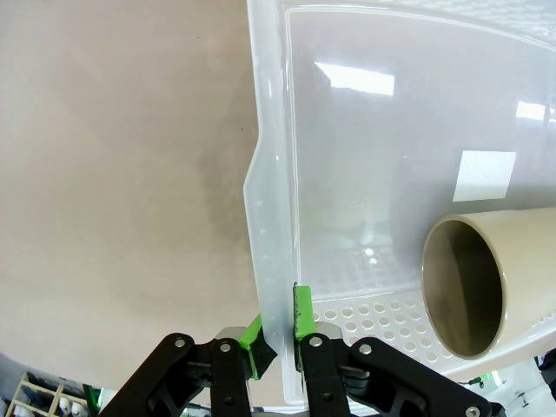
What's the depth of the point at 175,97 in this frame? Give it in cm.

15.0 cm from the camera.

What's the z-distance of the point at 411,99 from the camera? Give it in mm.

It's about 150 mm away.

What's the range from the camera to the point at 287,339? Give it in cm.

Roughly 11.8 cm from the viewpoint.

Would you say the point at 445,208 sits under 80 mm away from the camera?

No

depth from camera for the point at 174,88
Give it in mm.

Estimated at 147 mm.

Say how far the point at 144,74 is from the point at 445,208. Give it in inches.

Close to 7.7 in.

